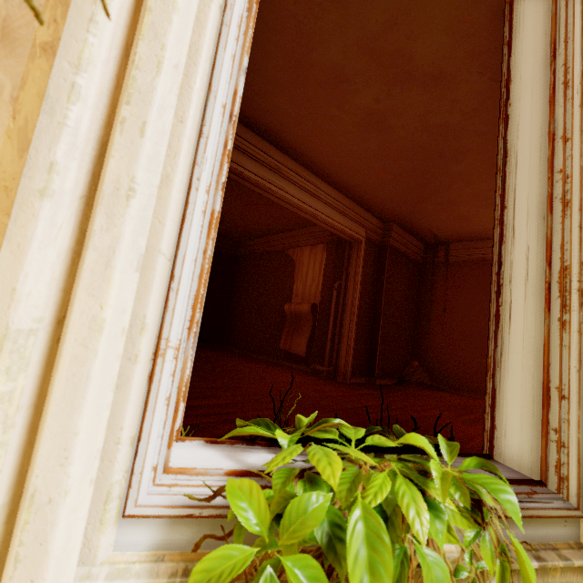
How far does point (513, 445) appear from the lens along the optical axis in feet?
3.13

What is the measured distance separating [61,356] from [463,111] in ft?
15.0

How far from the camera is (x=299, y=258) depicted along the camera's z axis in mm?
8320

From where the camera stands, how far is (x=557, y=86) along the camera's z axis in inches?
40.1

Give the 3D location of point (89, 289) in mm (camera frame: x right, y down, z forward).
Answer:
(-315, -4, 455)

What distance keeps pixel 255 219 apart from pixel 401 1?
6.03m

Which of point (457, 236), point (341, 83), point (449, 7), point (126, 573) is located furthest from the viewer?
point (457, 236)

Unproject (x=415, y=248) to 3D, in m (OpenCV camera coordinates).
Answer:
(3.35, -1.17, 7.86)

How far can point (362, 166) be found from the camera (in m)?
4.97

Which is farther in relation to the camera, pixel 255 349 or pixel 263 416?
pixel 255 349

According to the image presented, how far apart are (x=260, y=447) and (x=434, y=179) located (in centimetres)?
550

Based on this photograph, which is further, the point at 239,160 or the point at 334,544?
the point at 239,160

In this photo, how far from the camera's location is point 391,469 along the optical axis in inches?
26.5

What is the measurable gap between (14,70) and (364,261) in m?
6.72

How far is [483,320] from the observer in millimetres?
7059

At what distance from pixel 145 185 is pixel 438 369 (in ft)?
27.4

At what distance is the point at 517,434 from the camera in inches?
37.2

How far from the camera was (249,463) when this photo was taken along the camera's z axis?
0.72 meters

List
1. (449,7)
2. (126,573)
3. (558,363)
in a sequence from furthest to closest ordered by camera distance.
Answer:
(449,7) > (558,363) > (126,573)

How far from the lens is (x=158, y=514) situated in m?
0.55

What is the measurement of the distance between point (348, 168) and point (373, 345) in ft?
13.1

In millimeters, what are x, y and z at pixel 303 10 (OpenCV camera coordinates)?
(114, -2600, 2697)

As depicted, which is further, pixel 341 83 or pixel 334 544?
pixel 341 83
